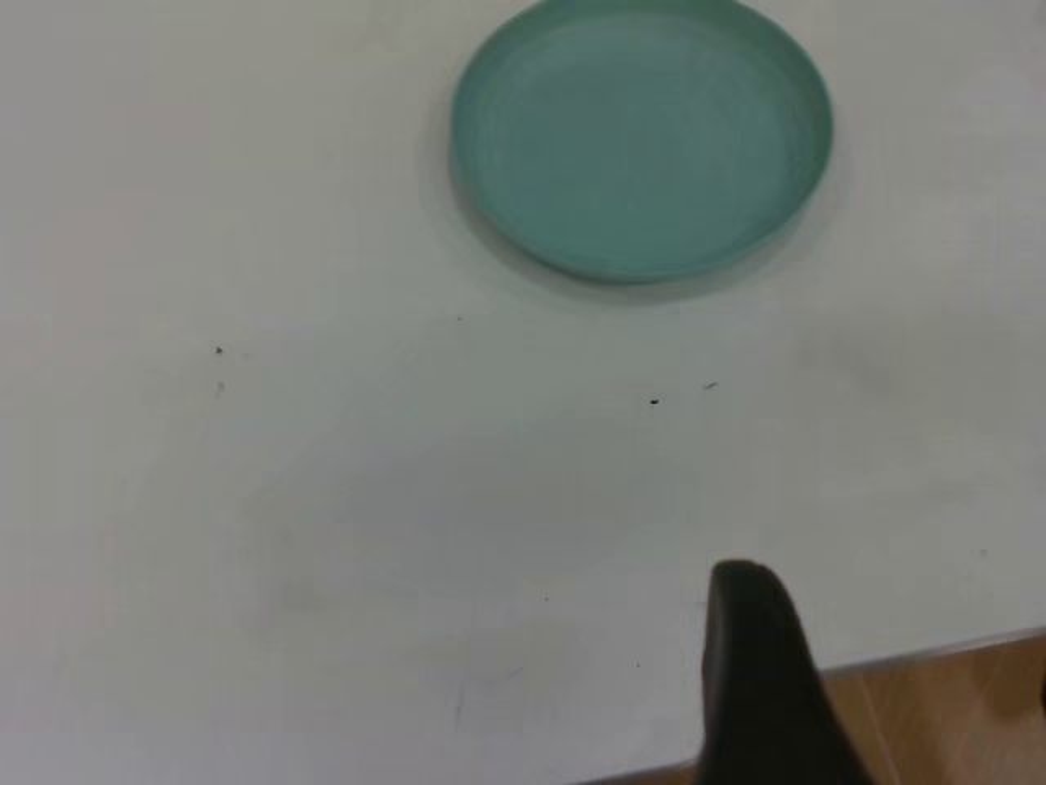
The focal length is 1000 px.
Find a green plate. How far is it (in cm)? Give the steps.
Location: (641, 139)
Opposite edges: (453, 141), (831, 141)
Size in pixels = 831 − 453 = 378 px
Actual size ≈ 19.4 cm
Distance = focal length × actual size / size in pixels = 1000 × 19.4 / 378 = 51.3 cm
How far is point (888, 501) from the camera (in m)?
0.445
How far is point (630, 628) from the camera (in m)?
0.422
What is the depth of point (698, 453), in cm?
45.6
